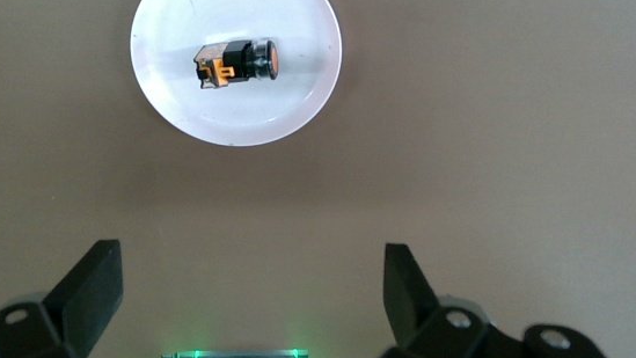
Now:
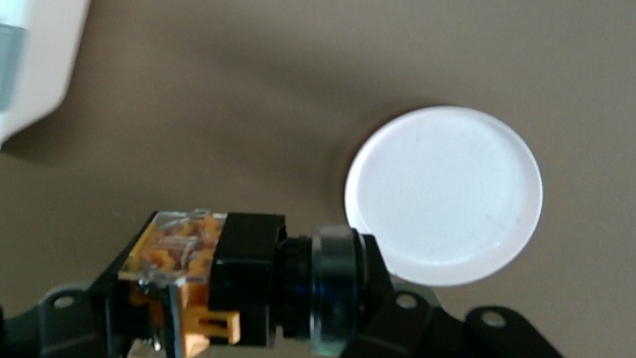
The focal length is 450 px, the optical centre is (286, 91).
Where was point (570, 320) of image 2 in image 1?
[421, 126]
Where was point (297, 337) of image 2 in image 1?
moved
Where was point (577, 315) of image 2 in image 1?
[426, 120]
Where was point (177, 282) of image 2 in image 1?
moved
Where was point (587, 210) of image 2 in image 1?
[397, 13]
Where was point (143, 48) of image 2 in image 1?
out of view
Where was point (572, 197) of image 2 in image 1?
[377, 5]
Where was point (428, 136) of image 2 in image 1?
out of view
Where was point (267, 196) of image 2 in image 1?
[78, 114]
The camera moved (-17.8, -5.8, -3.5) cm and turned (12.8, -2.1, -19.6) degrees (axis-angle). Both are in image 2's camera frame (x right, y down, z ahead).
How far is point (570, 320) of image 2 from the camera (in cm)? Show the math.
Match in image 1: (421, 126)
Lens distortion: small
Without the rotation = (421, 126) rotated by (-12.8, 2.1, 19.6) degrees = (408, 280)
Shift in x = 408 - 570 = -162 px
Pixels from centre = 408 - 286 = 122 px
Depth = (focal length · move right - pixels from centre · move ahead) / shift = (450 · (-17.8) - 122 · (-3.5)) / (-162) = (-8010 - (-427)) / (-162) = -7583 / (-162) = 46.8 cm
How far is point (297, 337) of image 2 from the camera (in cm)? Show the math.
Match in image 1: it moved, so can't triangulate
Depth ≈ 12.1 cm
